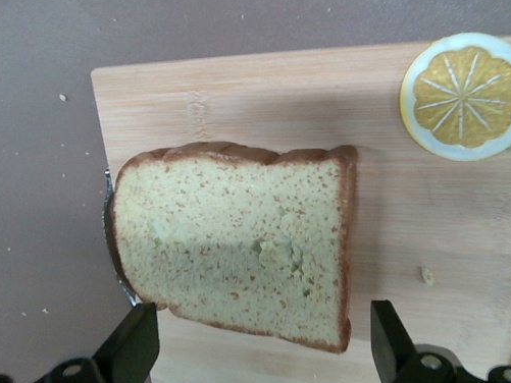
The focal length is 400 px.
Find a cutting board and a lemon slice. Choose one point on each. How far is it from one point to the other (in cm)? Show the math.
Cutting board: at (459, 220), depth ≈ 19.9 cm
Lemon slice: at (468, 94), depth ≈ 18.0 cm
Difference across the image ≈ 6.1 cm
Depth difference = 19.9 − 18.0 = 1.9 cm
Straight-line distance = √(difference across the image² + depth difference²) = √(6.1² + 1.9²) = 6.4 cm
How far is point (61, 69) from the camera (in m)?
0.255
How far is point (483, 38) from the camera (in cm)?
17.2
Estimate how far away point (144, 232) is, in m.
0.233
